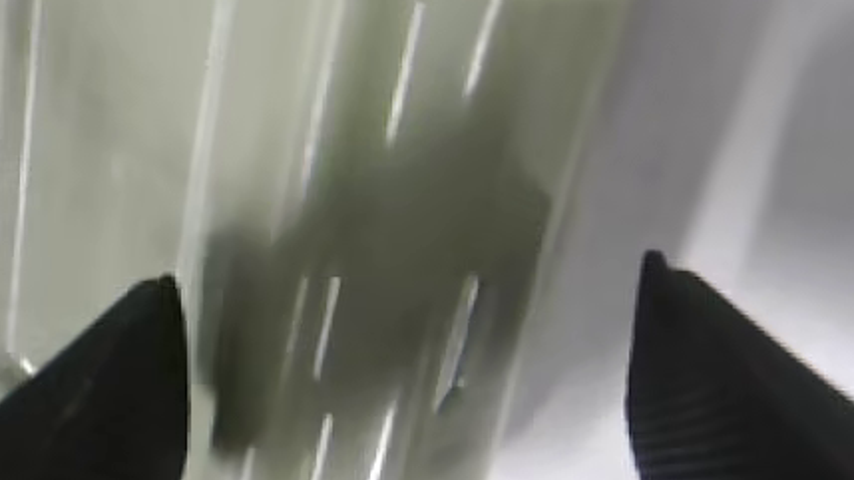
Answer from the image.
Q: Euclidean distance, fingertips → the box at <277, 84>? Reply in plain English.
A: About 3.4 centimetres straight-line.
